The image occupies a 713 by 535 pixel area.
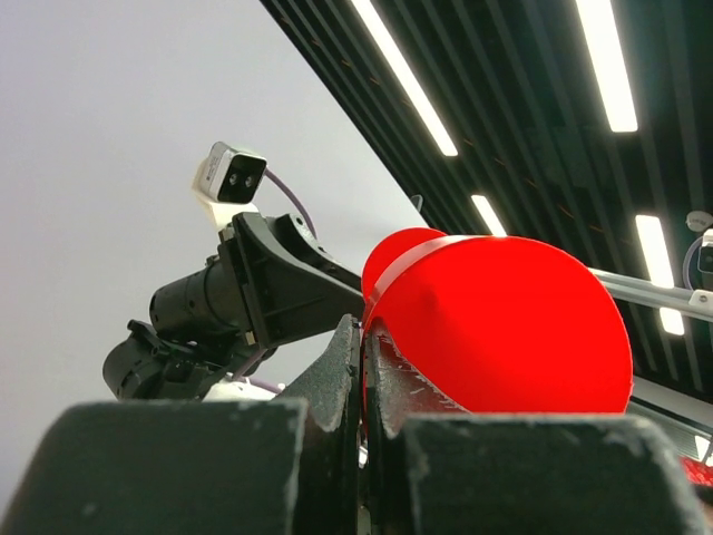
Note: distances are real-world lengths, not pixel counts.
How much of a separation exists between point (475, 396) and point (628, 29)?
1.901 m

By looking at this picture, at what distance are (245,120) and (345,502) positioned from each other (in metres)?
0.767

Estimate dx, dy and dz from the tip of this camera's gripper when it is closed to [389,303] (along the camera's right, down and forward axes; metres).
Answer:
(0.008, -0.008, -0.012)

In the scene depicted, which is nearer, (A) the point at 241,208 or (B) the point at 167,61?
(A) the point at 241,208

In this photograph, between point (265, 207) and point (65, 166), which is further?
point (265, 207)

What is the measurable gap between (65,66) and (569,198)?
2.479m

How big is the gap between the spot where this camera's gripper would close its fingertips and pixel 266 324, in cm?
17.5

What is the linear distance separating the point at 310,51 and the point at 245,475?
3.201 meters

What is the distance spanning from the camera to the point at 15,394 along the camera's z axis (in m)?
0.629

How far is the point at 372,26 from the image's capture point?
7.446 ft

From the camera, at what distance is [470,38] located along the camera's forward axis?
1950mm

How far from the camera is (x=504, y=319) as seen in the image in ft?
0.455

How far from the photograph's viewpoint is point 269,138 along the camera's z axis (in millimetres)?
781

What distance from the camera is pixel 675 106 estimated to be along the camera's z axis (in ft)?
5.523

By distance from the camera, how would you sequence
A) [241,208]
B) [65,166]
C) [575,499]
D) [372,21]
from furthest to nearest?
[372,21], [65,166], [241,208], [575,499]

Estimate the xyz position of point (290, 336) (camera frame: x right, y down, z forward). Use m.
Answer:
(-0.052, 0.049, 0.313)

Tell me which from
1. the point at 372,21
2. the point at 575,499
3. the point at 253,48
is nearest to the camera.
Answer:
the point at 575,499

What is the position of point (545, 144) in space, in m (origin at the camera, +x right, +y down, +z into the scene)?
(0.944, -0.638, 2.231)

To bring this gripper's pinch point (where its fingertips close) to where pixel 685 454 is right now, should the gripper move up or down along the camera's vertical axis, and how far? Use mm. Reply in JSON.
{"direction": "down", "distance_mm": 1443}

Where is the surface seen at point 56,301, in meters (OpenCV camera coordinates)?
(-0.452, 0.049, 0.635)

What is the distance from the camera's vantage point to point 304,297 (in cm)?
30.8

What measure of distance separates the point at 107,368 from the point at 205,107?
0.477 metres

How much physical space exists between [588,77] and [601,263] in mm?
1444

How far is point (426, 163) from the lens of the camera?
10.366 feet

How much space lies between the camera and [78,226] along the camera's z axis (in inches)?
24.91

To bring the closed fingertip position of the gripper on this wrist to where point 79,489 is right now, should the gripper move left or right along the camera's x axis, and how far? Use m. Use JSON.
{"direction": "left", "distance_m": 0.021}

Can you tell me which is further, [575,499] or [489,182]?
[489,182]
